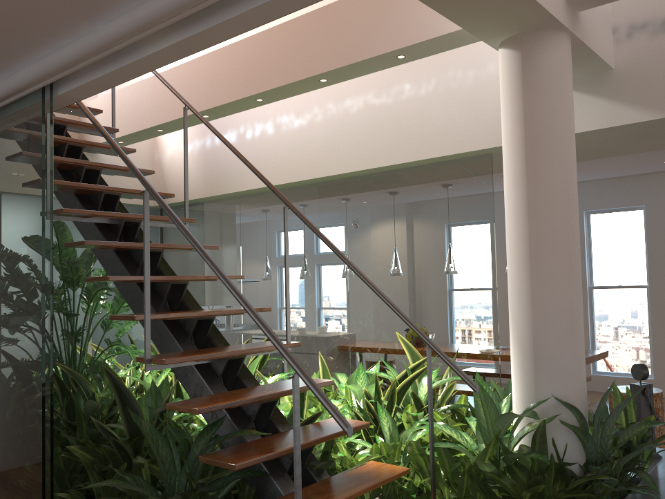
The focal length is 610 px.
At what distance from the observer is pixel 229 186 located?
17.4ft

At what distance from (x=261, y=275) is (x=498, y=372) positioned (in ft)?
7.33

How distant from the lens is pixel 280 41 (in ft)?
12.7

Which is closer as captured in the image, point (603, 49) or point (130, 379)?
point (603, 49)

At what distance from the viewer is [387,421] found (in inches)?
121

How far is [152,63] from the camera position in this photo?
7.29 feet

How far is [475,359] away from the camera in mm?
3934

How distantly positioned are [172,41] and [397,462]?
6.60 feet

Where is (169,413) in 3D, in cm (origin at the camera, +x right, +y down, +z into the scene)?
(-85, 86, 321)

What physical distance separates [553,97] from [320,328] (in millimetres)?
2663

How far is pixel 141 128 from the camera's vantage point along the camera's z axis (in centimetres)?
483

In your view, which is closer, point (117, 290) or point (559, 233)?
point (559, 233)

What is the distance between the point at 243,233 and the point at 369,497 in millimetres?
3016

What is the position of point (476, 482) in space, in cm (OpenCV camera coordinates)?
(60, 97, 254)

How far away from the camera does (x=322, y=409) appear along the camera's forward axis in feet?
11.7

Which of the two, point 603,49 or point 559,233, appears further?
point 603,49

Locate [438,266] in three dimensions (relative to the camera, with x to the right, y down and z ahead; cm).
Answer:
(71, 11, 413)

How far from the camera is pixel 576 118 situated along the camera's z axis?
135 inches

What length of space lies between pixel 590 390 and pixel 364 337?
4.72m

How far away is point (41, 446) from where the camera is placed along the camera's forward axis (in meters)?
2.44

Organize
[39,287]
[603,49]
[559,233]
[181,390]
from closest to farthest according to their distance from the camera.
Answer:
1. [39,287]
2. [559,233]
3. [603,49]
4. [181,390]

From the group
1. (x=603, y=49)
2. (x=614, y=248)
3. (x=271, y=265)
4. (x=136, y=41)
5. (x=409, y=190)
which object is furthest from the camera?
(x=614, y=248)

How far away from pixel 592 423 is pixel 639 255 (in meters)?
5.40
